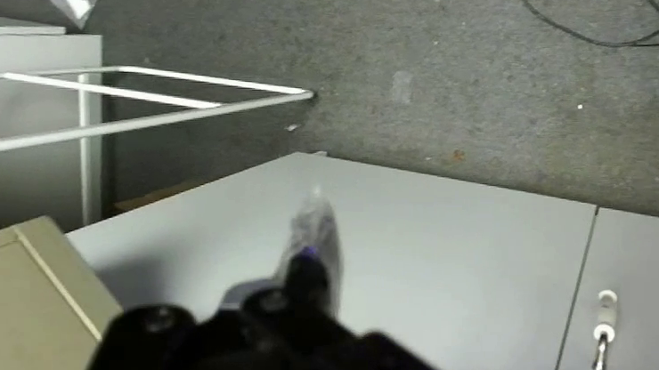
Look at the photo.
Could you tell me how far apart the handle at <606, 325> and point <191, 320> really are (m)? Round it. 0.67m
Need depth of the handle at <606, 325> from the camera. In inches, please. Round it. 27in
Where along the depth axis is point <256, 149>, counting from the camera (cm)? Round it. 161cm
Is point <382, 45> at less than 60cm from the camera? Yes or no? no
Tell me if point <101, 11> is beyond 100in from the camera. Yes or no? no
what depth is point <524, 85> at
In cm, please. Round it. 131cm
